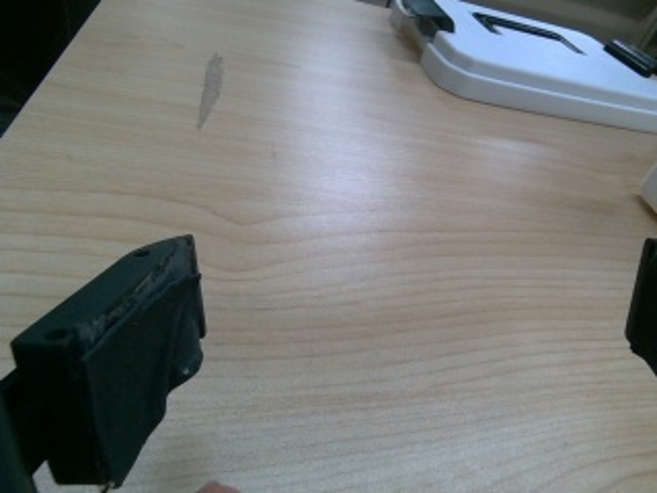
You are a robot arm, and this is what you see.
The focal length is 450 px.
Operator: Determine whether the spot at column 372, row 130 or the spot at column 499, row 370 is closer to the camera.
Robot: The spot at column 499, row 370.
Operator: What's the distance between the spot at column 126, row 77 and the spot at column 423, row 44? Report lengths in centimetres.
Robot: 21.9 cm.
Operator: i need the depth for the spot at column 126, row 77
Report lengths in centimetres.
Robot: 23.3 cm.
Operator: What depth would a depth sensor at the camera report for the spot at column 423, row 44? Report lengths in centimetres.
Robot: 34.2 cm.
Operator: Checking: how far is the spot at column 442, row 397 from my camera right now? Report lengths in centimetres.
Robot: 13.3 cm.
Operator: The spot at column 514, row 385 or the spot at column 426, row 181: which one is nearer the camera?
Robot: The spot at column 514, row 385.
